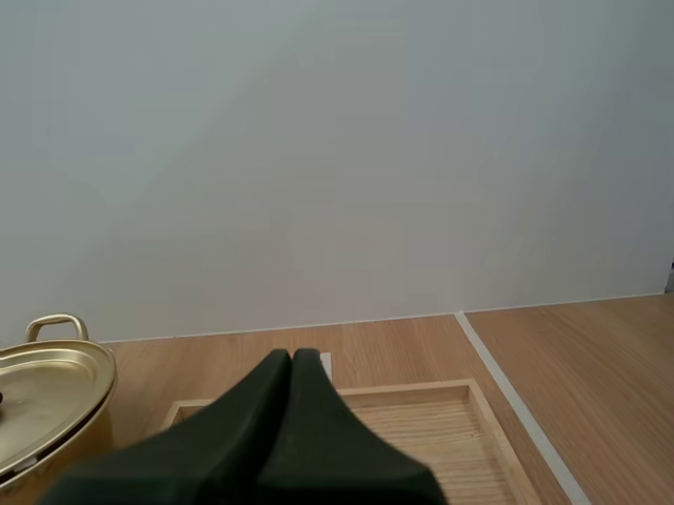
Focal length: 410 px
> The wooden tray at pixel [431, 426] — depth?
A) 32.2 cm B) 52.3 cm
A
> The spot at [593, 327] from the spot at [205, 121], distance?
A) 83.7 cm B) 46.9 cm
B
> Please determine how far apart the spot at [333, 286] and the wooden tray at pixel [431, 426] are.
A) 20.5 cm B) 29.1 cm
A
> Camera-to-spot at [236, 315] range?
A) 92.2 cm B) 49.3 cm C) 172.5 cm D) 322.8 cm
B
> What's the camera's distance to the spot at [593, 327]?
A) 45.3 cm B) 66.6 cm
A
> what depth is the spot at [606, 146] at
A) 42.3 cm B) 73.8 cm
A
